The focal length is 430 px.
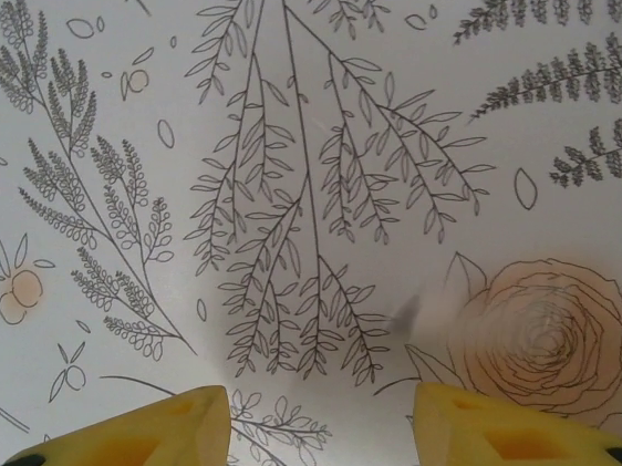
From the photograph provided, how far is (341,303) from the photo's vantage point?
0.347 feet

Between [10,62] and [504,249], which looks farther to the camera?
[10,62]

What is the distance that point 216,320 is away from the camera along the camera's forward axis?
0.369ft

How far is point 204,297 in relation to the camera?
0.371 feet

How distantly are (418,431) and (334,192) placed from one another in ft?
0.19

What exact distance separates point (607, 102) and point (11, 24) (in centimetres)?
15.7

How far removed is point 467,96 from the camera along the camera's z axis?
0.10 meters

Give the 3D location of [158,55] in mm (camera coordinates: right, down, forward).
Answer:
(-40, -47, 115)

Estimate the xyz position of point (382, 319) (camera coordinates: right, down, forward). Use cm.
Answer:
(1.7, 2.1, 10.4)

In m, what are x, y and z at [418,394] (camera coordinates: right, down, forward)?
(0.023, 0.034, 0.089)

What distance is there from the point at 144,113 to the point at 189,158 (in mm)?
18

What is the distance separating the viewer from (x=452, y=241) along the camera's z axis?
10.0 cm

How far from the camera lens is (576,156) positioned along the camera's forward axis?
9.5 cm

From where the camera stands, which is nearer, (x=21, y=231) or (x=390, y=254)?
(x=390, y=254)

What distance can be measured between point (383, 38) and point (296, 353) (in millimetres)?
80

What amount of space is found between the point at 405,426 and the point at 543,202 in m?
0.06

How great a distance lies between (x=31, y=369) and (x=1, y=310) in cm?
1.9

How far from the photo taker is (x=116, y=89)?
4.64 inches

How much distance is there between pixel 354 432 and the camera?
10.6 cm

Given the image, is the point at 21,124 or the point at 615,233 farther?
the point at 21,124

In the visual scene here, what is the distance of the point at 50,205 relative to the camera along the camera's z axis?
12.3 centimetres
